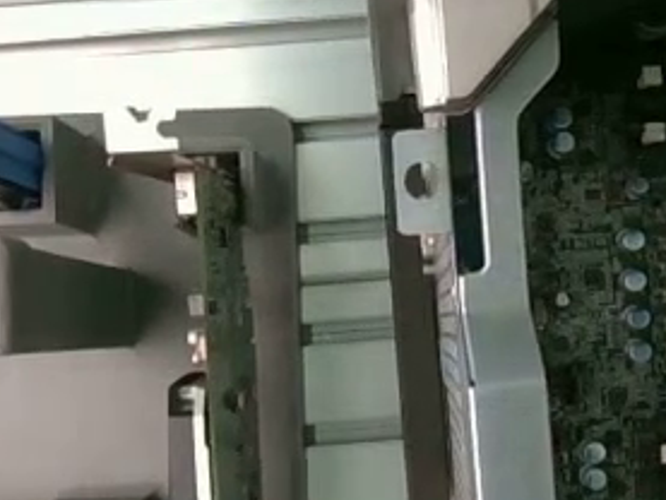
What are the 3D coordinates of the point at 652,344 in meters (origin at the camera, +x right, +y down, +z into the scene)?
(0.119, 0.035, 0.342)

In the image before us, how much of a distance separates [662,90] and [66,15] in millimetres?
234

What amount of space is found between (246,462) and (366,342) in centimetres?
7.2

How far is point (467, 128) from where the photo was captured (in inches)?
8.73

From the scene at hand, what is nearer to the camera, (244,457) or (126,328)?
(244,457)

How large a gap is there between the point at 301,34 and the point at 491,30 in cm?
18.4

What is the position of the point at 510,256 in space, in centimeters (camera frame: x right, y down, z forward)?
(4.1, 0.1, 21.8)

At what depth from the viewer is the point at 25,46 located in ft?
1.289

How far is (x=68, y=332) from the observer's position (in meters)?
0.286

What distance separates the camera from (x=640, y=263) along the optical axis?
0.345 metres

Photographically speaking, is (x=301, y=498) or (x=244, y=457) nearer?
(x=244, y=457)

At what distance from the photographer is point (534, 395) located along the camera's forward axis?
7.84 inches

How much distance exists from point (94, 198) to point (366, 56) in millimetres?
119

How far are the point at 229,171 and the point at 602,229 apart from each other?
5.41 inches

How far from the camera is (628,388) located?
34.3 centimetres

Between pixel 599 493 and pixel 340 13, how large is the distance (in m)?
0.212

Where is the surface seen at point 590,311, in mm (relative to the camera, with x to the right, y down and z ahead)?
(96, 23, 346)

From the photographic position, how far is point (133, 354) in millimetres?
374

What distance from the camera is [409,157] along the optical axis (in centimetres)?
22.1

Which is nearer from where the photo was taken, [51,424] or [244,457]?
[244,457]

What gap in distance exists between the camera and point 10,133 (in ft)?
1.050

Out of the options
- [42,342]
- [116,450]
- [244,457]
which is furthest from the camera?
[116,450]

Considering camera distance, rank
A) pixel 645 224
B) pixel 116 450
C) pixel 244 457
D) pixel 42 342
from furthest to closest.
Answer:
pixel 116 450, pixel 645 224, pixel 244 457, pixel 42 342
